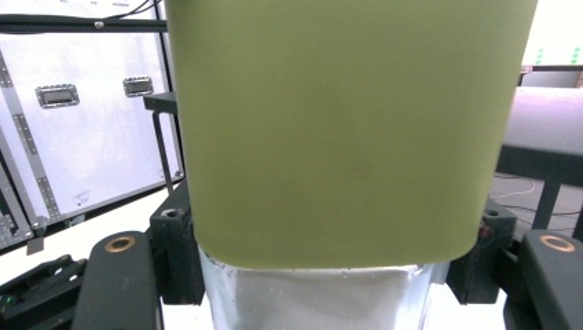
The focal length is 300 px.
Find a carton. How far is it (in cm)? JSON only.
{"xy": [344, 129], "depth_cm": 5.2}
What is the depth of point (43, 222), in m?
1.51
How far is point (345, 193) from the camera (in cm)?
5.6
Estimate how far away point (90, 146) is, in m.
1.59
